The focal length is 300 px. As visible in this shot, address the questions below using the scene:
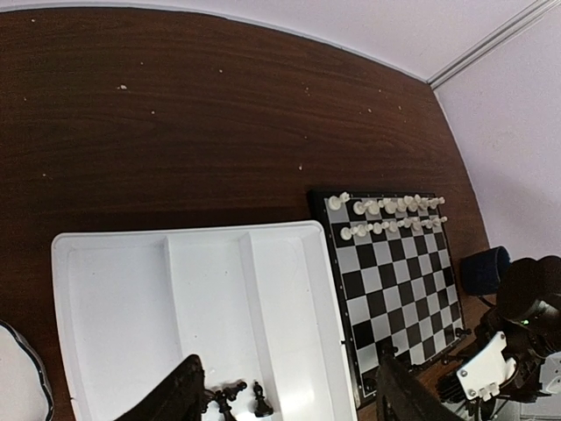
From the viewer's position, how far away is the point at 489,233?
2.086 ft

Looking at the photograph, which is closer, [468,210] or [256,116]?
[256,116]

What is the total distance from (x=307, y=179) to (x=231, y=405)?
285 millimetres

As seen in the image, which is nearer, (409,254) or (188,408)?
(188,408)

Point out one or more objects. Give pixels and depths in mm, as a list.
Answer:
- white divided tray (114, 289): 236 mm
- dark wood desk (175, 114): 321 mm

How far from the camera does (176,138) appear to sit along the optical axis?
0.314 m

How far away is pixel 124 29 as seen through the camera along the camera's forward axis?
31.6cm

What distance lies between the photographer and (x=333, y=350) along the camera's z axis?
30.1 cm

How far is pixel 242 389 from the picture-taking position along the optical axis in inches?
10.14

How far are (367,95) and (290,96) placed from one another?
0.624 feet

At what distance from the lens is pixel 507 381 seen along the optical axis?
0.728 ft

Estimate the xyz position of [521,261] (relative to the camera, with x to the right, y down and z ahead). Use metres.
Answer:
(0.209, 0.038, 0.205)

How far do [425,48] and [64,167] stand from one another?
0.776 metres

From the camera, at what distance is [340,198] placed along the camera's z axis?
35.2 centimetres

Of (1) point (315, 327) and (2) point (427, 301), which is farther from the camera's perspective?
(2) point (427, 301)

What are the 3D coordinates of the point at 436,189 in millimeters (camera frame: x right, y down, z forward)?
(297, -60, 541)

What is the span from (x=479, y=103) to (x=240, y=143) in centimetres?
67.7

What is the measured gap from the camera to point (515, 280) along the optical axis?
203 millimetres
